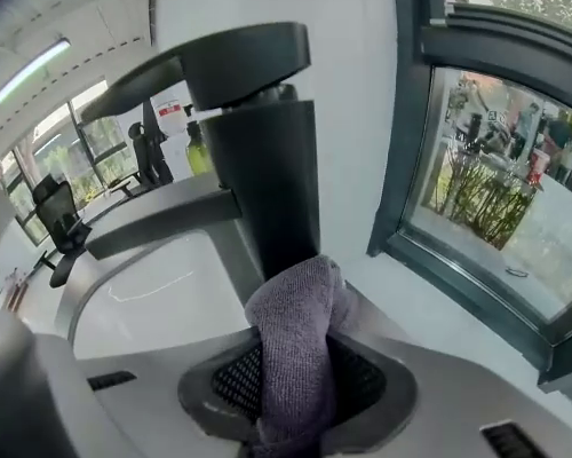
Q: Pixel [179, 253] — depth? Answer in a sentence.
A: It's about 260 mm away.
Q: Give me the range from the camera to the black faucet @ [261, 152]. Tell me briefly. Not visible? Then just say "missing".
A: 67 mm, roughly.
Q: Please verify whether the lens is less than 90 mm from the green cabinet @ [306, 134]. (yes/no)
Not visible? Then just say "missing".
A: missing
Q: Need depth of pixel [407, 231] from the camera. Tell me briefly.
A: 563 mm.
